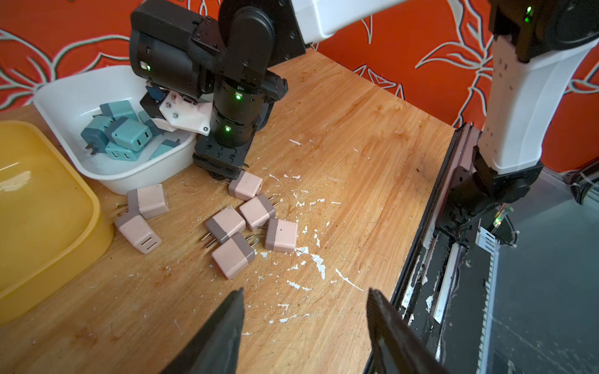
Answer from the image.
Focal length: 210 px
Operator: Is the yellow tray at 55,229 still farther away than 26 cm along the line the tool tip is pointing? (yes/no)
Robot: no
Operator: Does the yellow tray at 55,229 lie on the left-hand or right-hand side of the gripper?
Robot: left
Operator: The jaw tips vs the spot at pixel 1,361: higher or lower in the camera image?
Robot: higher
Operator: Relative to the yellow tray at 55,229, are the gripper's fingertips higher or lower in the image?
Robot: lower
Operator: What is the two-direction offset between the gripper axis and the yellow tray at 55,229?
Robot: 33.7 cm left, then 9.6 cm down
